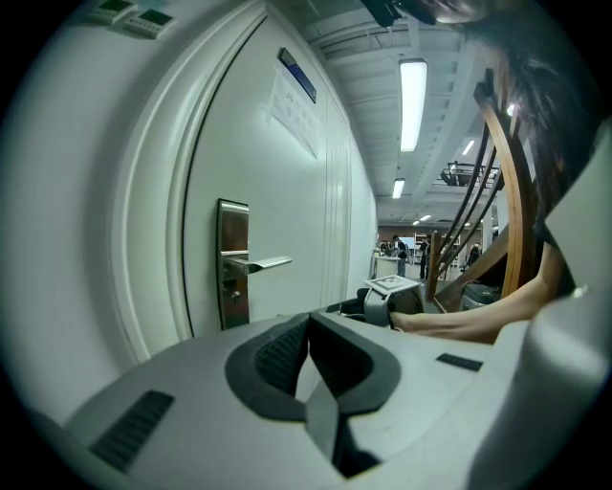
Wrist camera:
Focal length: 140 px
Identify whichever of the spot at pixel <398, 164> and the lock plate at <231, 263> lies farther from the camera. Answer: spot at pixel <398, 164>
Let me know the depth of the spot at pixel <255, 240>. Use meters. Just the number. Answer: 0.328
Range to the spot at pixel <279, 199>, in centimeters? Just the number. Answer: 39.2
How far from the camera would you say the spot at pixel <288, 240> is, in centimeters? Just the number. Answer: 43.8
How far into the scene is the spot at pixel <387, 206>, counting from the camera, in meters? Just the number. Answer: 3.537
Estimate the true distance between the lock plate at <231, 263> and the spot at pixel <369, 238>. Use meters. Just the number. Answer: 2.329
